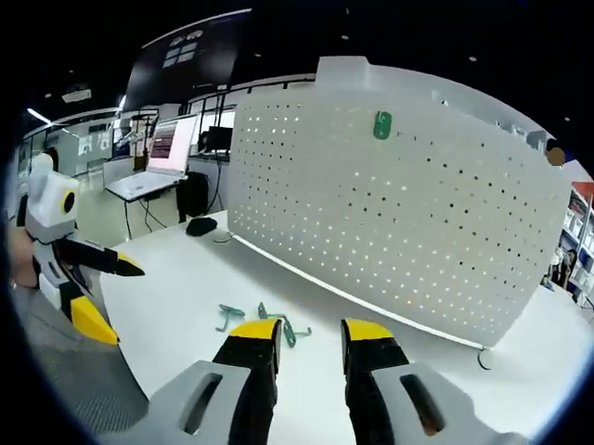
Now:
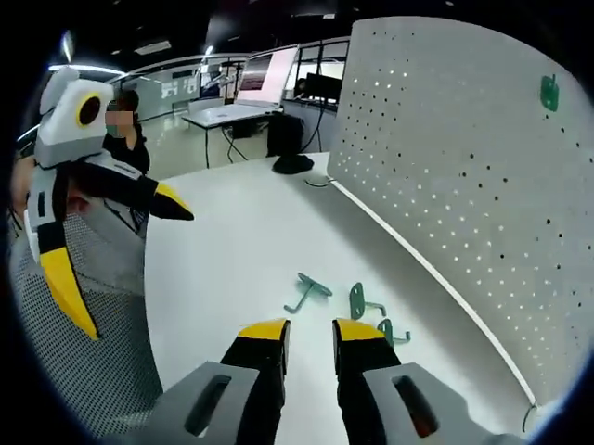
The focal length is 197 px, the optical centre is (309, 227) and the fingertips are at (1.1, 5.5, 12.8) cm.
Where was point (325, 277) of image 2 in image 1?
[238, 303]
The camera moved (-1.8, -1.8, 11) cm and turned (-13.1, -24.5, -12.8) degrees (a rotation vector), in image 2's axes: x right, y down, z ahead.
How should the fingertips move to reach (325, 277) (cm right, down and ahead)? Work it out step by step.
Match in image 1: (238, 303)
Lens distortion: too large to triangulate
Depth ≈ 23.4 cm
Right of the camera = (x − centre x) × depth / focal length = (325 − 309) × 23.4 / 197 = 1.9 cm
Down from the camera = (y − centre y) × depth / focal length = (277 − 227) × 23.4 / 197 = 5.9 cm
Offset = (right, down, depth) − fingertips = (1.9, 5.9, 23.4) − (1.1, 5.5, 12.8) = (0.8, 0.4, 10.6) cm
Between the fingers? no
